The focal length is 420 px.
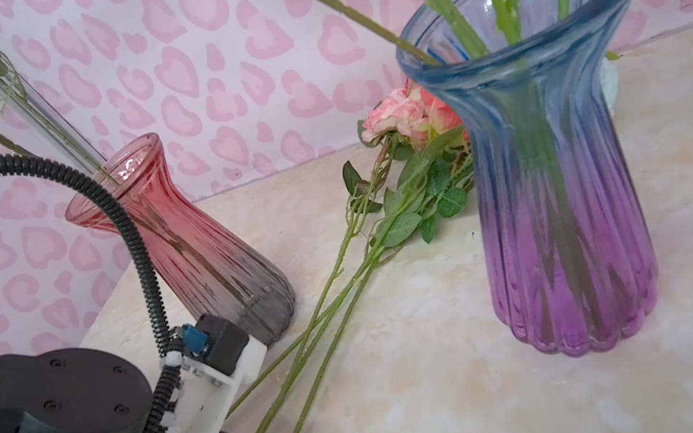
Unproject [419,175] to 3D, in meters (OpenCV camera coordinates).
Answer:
(0.073, -0.035, 0.425)

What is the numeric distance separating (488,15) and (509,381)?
0.224 metres

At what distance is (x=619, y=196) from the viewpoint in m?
0.227

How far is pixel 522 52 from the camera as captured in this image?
0.525 feet

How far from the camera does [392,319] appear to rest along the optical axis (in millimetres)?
385

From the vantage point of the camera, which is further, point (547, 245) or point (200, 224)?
point (200, 224)

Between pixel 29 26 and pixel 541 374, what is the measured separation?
0.823 m

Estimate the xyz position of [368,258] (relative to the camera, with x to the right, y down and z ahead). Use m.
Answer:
(0.022, 0.042, 0.423)

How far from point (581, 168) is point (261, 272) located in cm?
30.3

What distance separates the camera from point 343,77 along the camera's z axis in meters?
0.614

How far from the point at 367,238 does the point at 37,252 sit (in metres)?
0.619

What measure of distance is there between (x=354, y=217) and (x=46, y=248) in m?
0.603

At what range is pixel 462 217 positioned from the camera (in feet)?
1.413

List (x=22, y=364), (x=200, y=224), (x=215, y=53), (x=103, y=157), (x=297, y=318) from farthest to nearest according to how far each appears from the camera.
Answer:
(x=103, y=157) → (x=215, y=53) → (x=297, y=318) → (x=200, y=224) → (x=22, y=364)

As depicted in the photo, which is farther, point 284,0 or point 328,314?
point 284,0

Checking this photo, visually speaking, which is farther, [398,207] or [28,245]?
[28,245]

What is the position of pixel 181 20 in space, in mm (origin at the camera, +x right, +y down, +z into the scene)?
(-230, -250, 613)

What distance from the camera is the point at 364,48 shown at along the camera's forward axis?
0.580 metres

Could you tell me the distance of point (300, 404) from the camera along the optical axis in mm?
370

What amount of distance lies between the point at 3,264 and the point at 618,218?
842 millimetres

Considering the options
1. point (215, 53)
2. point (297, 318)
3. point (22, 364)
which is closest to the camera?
point (22, 364)

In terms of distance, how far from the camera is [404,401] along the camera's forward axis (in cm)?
32.4

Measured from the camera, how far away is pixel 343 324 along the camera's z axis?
40.8 cm
